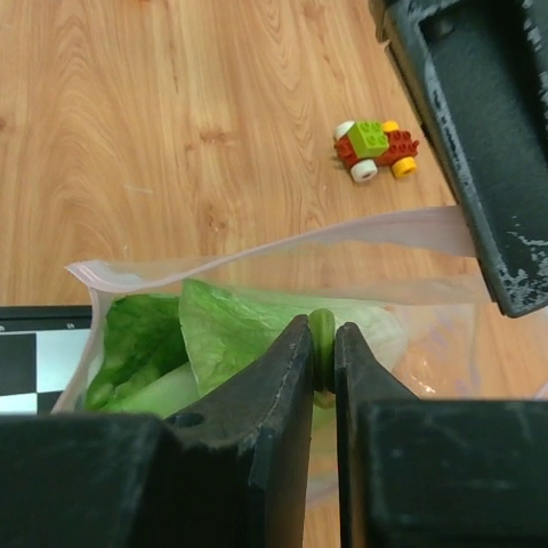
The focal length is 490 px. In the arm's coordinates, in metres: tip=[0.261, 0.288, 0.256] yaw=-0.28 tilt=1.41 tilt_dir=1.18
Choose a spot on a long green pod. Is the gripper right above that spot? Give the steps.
Long green pod: pixel (322, 328)
Where the gripper would land: (134, 442)
Offset right in the picture ≈ -0.005 m, after correcting for the viewing angle (in raw pixels, the point is right of the landing spot)
Offset up in the picture ≈ -0.002 m
Picture right, in the arm's axes = (cos(yaw), sin(yaw)) = (cos(-0.28), sin(-0.28)) = (0.961, -0.276)
Picture up, in the arm's axes = (-sin(yaw), cos(yaw)) = (0.276, 0.961)
Move = offset right × picture right + offset up × picture up = -0.005 × (0.961, -0.276) + (-0.002) × (0.276, 0.961) = (-0.005, -0.001) m
Goal = tip + move = (0.261, 0.288) + (-0.005, -0.001) = (0.256, 0.287) m
Length of the move = √((-0.005)² + (-0.001)²) = 0.005 m
Lined up (within 0.02 m)? 0.005 < 0.02, so yes
